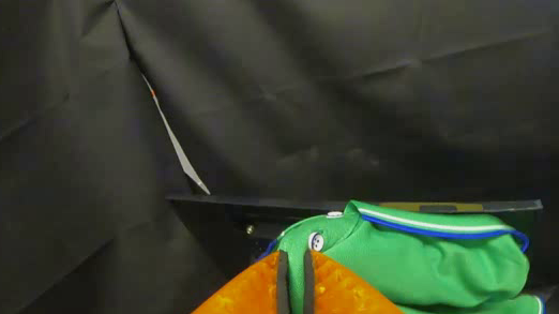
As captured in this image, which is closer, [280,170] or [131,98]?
[131,98]

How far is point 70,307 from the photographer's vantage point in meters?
0.56

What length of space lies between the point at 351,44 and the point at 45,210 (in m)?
0.73

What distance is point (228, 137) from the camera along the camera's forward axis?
2.654 ft

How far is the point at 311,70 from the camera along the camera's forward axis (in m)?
0.69

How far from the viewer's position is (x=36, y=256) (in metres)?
0.53

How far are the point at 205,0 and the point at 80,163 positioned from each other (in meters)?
0.47

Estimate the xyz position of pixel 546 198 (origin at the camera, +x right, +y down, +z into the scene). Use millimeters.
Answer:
(675, 163, 687)

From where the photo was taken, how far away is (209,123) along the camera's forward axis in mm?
792

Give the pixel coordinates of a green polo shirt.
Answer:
(439, 265)

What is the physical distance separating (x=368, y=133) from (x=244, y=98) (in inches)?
11.37

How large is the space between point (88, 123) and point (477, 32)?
824 mm

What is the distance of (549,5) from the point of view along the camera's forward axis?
0.45 m

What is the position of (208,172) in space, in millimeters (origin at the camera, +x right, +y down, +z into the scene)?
(-183, 48, 882)

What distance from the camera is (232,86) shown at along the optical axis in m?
0.74

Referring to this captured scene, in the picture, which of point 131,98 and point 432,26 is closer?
point 432,26

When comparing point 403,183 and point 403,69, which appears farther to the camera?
point 403,183

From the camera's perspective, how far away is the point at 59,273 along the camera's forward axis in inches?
22.28
